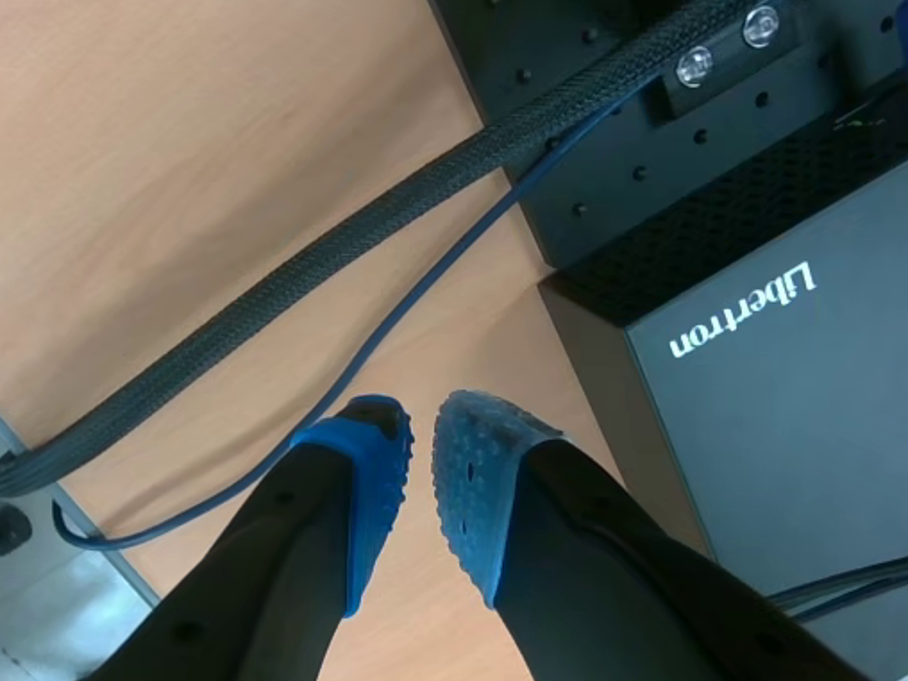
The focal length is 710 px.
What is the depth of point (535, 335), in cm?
33.7
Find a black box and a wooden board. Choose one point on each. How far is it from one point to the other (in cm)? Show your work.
Black box: at (742, 336), depth ≈ 26.6 cm
Wooden board: at (68, 149), depth ≈ 27.0 cm
Offset across the image ≈ 26.8 cm
Depth offset = 27.0 - 26.6 = 0.4 cm
Total distance = sqrt(offset across the image^2 + depth offset^2) = sqrt(26.8^2 + 0.4^2) = 26.8 cm
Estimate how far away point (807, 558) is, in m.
0.311
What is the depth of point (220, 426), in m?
0.324
